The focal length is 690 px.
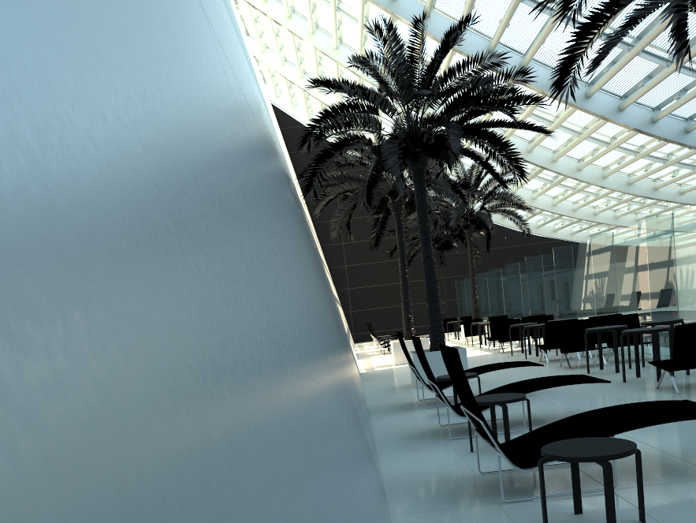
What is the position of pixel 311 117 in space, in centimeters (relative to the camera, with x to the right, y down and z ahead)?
(-188, -731, 3817)

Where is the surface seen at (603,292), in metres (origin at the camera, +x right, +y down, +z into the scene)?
(5.74, 0.69, 15.57)

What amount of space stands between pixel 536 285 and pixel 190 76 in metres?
20.2

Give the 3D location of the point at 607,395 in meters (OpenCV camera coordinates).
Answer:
(3.53, 1.80, 9.15)

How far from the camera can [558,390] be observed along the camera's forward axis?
10.1 m

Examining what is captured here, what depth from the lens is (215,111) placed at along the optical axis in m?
2.50

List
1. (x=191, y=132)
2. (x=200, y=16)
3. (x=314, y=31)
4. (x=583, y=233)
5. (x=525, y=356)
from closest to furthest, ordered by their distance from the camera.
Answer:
(x=191, y=132) < (x=200, y=16) < (x=525, y=356) < (x=314, y=31) < (x=583, y=233)

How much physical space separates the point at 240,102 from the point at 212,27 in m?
0.42

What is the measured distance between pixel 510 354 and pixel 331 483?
16.7m

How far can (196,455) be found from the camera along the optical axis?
70 cm

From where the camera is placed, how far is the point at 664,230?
12820 millimetres

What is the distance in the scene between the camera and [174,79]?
171cm

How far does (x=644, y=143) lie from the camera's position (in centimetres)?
2244

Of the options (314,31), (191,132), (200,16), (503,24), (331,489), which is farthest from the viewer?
(314,31)

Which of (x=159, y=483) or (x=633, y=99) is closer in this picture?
(x=159, y=483)

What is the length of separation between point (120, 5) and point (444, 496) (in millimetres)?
4501

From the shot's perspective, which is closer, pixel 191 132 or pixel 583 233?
pixel 191 132

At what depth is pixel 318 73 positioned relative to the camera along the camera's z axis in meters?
30.0

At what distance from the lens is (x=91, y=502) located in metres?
0.43

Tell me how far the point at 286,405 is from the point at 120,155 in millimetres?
797

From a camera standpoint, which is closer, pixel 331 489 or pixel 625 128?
pixel 331 489

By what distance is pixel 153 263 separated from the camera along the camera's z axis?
0.84 m

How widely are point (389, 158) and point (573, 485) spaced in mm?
8509
